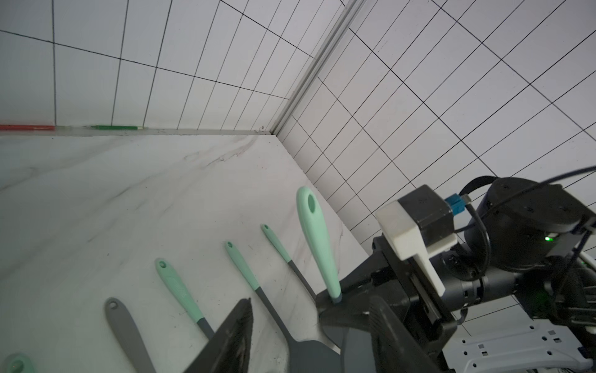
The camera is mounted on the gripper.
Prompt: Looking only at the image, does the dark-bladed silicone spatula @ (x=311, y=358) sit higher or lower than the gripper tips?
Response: Lower

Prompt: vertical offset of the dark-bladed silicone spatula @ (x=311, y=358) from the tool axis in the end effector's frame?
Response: Down: 0.344 metres

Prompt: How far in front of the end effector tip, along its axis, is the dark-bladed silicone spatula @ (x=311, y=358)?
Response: Approximately 0.146 metres

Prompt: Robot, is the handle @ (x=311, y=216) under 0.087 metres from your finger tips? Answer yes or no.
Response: Yes

